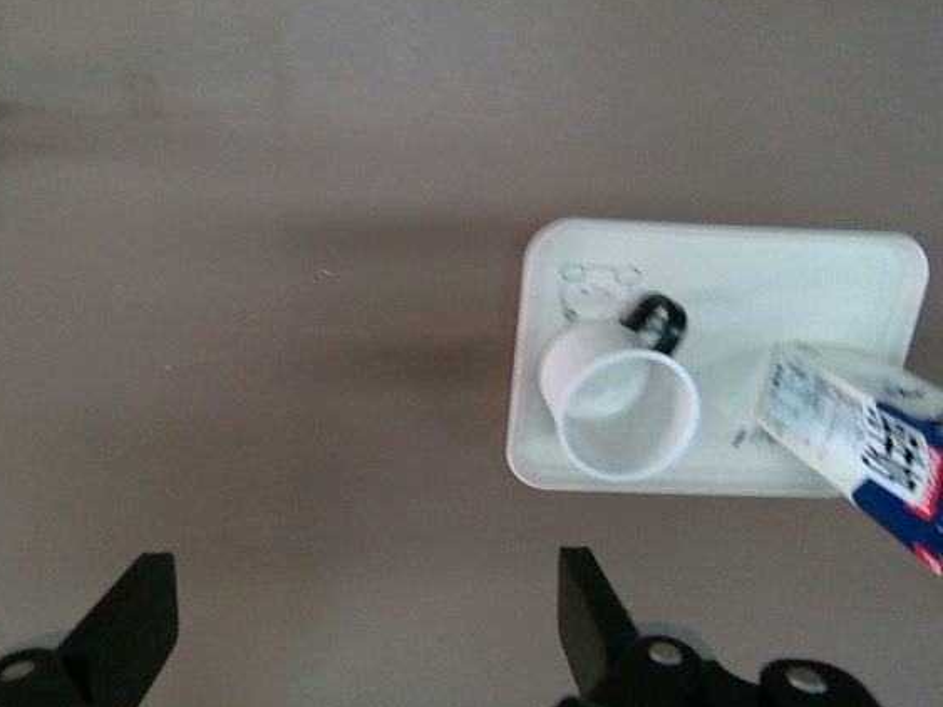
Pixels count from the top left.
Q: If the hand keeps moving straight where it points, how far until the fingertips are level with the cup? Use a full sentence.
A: Along the gripper's pointing direction, the cup lies ahead of the fingertips by 0.354 m.
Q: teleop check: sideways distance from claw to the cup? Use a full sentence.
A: With respect to the gripper tips, the lateral displacement of the cup is 0.181 m to the right.
